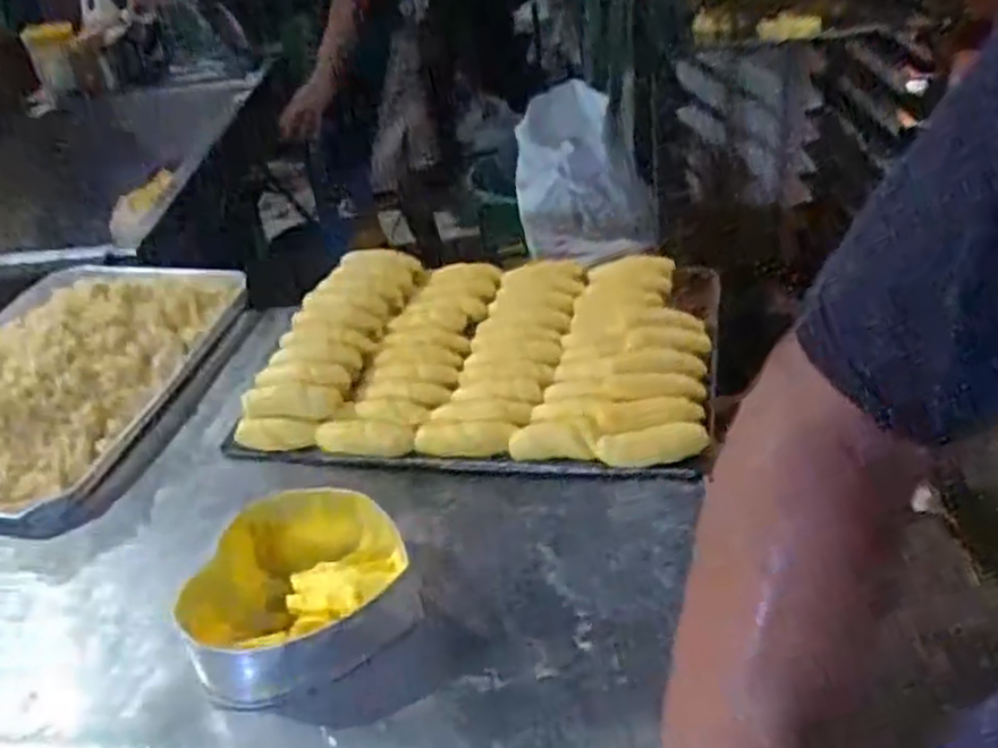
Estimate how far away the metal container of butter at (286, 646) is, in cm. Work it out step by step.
Edge pixels: (184, 642), (403, 544)
Real span ≈ 17.6 cm
Span in pixels = √((403 - 184)² + (642 - 544)²) = 240 px
Focal length ≈ 820 px
Depth = focal length × real span / span in pixels = 820 × 17.6 / 240 = 60.1 cm
